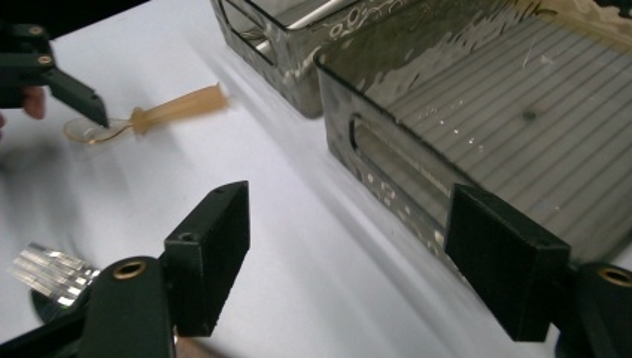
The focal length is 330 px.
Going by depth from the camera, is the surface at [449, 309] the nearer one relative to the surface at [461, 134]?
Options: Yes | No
Yes
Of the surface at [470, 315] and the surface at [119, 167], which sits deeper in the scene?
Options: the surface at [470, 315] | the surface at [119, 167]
the surface at [119, 167]
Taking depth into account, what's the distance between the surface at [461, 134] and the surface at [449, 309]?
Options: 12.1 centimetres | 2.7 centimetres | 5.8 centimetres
12.1 centimetres
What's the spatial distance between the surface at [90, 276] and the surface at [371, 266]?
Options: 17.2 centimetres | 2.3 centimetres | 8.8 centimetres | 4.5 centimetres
17.2 centimetres
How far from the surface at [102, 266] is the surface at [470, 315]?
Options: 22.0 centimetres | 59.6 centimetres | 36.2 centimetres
22.0 centimetres
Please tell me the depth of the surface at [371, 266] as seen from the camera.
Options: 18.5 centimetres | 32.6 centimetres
18.5 centimetres
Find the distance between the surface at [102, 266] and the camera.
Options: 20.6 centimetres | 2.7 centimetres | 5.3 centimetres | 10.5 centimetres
20.6 centimetres
